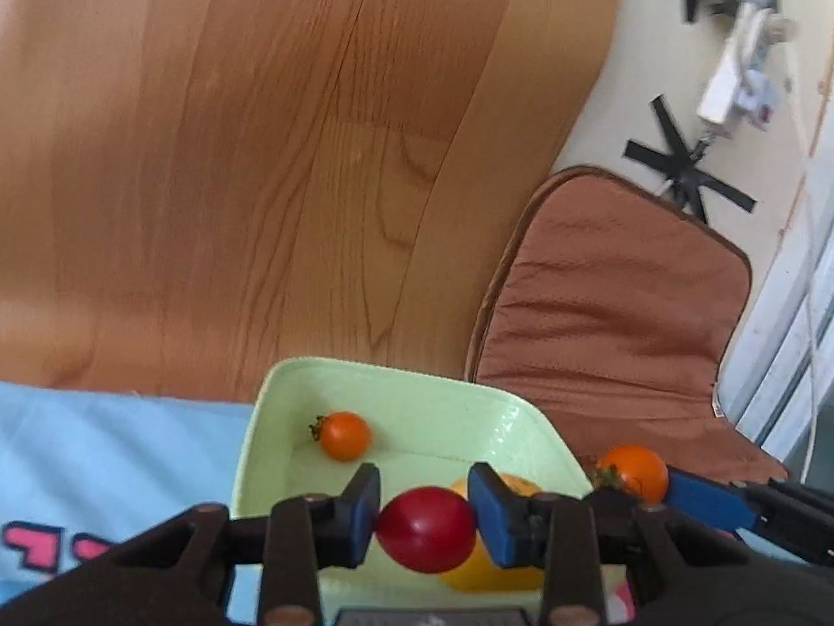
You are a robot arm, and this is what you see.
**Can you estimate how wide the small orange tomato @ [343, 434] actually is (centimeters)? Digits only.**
3.6

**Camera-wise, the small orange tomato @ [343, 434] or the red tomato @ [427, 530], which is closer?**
red tomato

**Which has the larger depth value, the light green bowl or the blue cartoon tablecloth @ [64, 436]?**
light green bowl

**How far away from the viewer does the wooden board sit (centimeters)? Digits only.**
26.8

